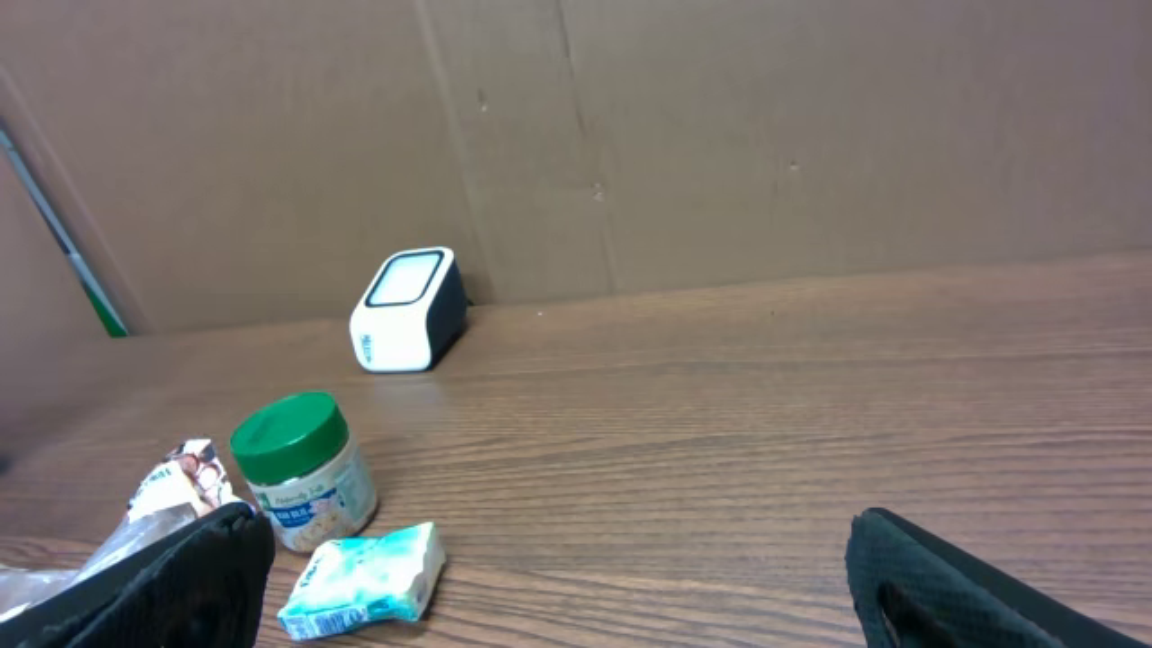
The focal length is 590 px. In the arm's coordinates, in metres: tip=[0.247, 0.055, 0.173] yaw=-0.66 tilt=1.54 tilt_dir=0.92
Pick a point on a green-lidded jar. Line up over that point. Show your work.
Green-lidded jar: at (297, 456)
Going straight down, the gripper lands: below the picture
Gap right in the picture ≈ -0.190 m
Gap up in the picture ≈ 0.203 m
Picture right, in the arm's axes = (cos(yaw), sin(yaw)) = (cos(-0.66), sin(-0.66)) = (0.790, -0.613)
Picture up, in the arm's axes = (-sin(yaw), cos(yaw)) = (0.613, 0.790)
Move = gap right × picture right + gap up × picture up = -0.190 × (0.790, -0.613) + 0.203 × (0.613, 0.790) = (-0.026, 0.277) m
Goal = tip + move = (0.247, 0.055) + (-0.026, 0.277) = (0.221, 0.332) m
Length of the move = √((-0.026)² + 0.277²) = 0.278 m
Lined up to begin with (within 0.02 m)? 0.278 ≥ 0.02, so no
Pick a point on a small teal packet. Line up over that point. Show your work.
Small teal packet: at (366, 584)
Going straight down, the gripper lands: below the picture
Gap right in the picture ≈ -0.143 m
Gap up in the picture ≈ 0.141 m
Picture right, in the arm's axes = (cos(yaw), sin(yaw)) = (cos(-0.66), sin(-0.66)) = (0.790, -0.613)
Picture up, in the arm's axes = (-sin(yaw), cos(yaw)) = (0.613, 0.790)
Move = gap right × picture right + gap up × picture up = -0.143 × (0.790, -0.613) + 0.141 × (0.613, 0.790) = (-0.027, 0.199) m
Goal = tip + move = (0.247, 0.055) + (-0.027, 0.199) = (0.220, 0.254) m
Length of the move = √((-0.027)² + 0.199²) = 0.201 m
Lined up to begin with (within 0.02 m)? 0.201 ≥ 0.02, so no
